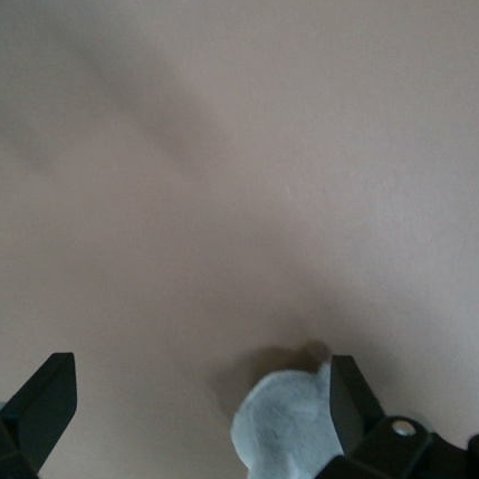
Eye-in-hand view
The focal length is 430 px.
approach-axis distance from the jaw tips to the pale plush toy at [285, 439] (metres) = 0.112
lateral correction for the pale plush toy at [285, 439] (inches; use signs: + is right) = 1.8
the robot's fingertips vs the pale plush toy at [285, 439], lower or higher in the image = higher
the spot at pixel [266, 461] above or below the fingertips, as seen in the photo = below
